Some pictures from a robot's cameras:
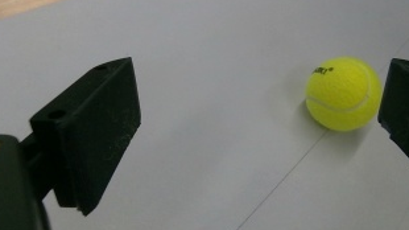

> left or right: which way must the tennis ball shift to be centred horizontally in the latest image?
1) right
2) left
2
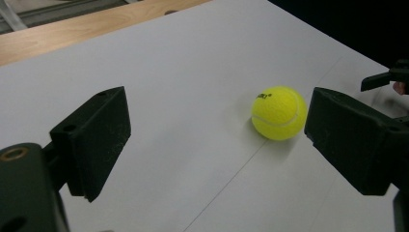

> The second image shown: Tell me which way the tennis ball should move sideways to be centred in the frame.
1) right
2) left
2
